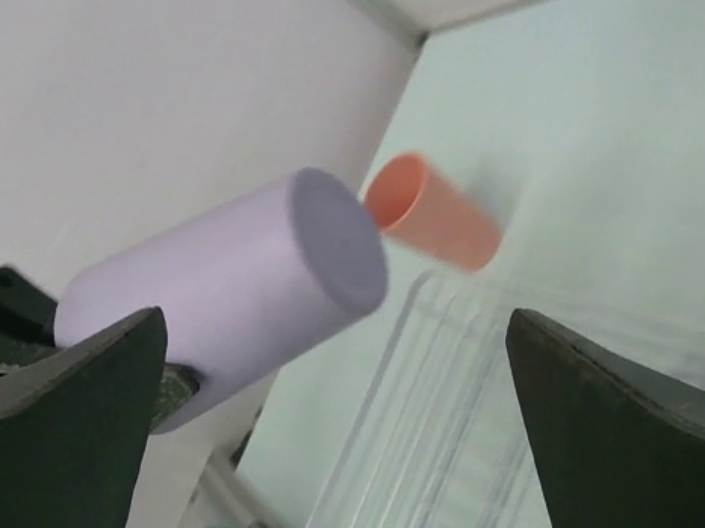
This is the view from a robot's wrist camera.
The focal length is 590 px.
[INFO] camera-nearest of the spot at (129, 382) and the spot at (294, 407): the spot at (129, 382)
[INFO] distance from camera to the spot at (366, 484): 24.3 inches
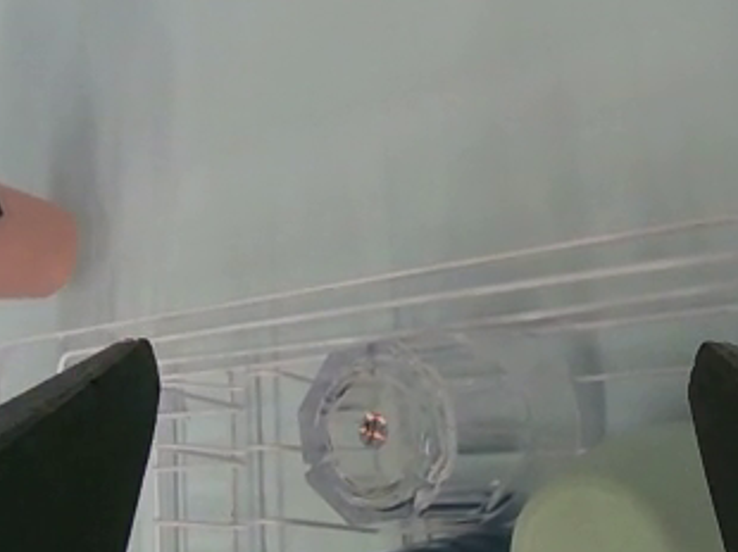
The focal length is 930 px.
[INFO] camera-nearest of the spot at (458, 153) and the spot at (670, 391): the spot at (670, 391)
[INFO] distance from camera to the spot at (691, 120): 14.9 inches
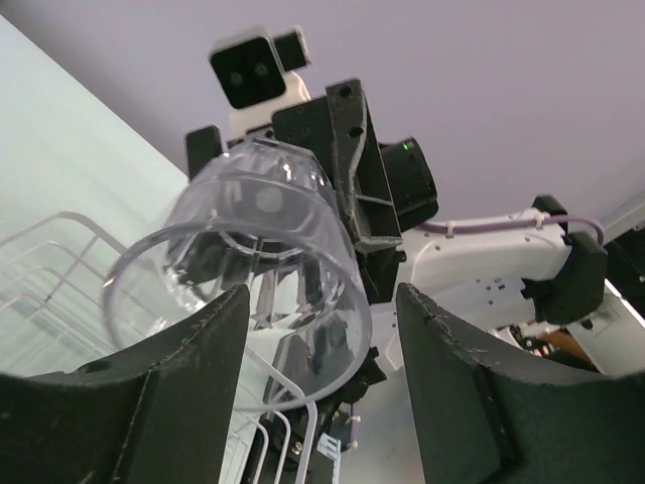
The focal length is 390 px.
[INFO] camera-nearest of the spot at (474, 72) and the spot at (196, 469): the spot at (196, 469)
[INFO] distance from camera to the spot at (62, 97): 23.8 inches
